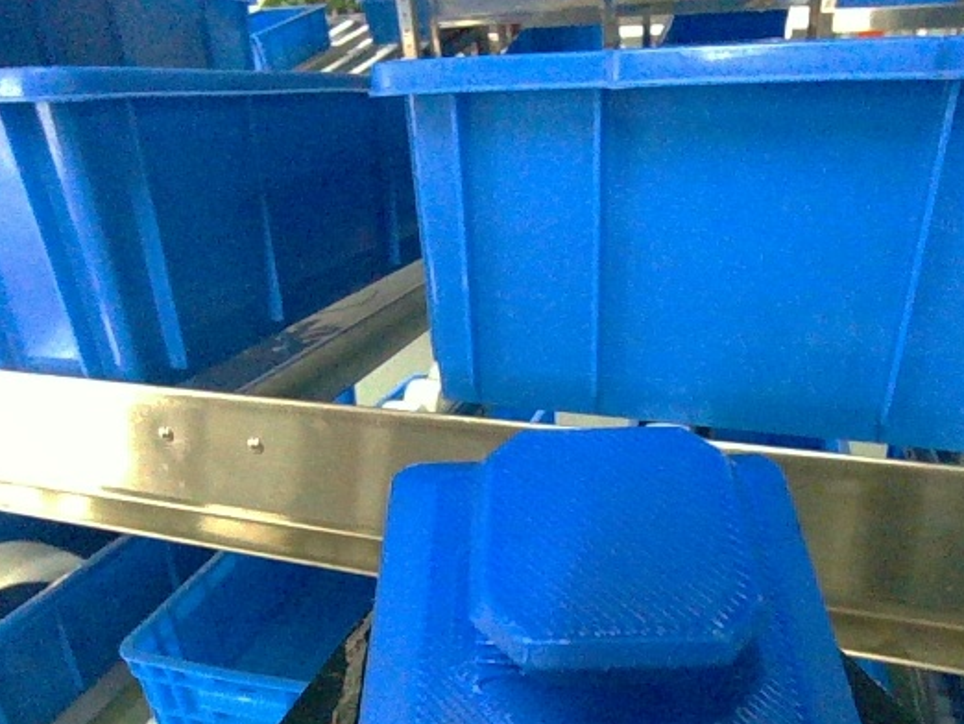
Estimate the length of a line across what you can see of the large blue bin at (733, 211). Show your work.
Actual span ≈ 16.5 cm
Edges: (733, 47), (733, 425)
Span in the image = 425 − 47 = 378 px
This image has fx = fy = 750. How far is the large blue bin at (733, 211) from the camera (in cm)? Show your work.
Distance = focal length × actual span / span in the image = 750 × 16.5 / 378 = 32.7 cm
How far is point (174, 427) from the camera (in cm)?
39.3
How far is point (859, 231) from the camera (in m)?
0.307
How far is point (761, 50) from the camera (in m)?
0.283
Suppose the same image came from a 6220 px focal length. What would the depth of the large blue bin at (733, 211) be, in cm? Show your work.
Distance = focal length × actual span / span in the image = 6220 × 16.5 / 378 = 271.5 cm
